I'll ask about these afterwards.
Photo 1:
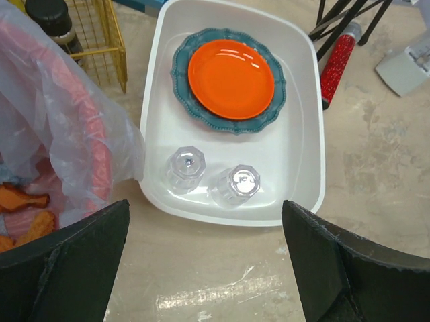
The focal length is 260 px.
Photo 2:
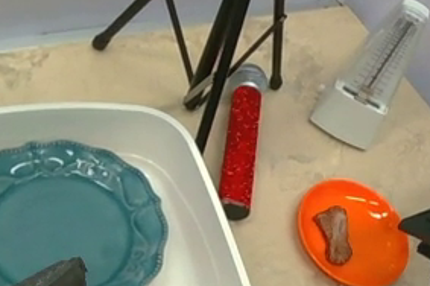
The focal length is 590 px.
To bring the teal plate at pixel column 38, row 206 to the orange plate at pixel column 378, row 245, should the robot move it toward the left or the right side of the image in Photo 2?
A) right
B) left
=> A
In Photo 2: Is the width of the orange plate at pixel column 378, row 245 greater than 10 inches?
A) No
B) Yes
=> A
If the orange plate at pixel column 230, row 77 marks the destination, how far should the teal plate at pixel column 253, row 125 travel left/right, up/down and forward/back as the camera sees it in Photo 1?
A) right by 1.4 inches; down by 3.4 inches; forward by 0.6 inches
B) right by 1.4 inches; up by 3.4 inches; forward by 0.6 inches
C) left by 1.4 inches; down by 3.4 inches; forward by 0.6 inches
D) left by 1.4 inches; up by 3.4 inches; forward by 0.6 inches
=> D
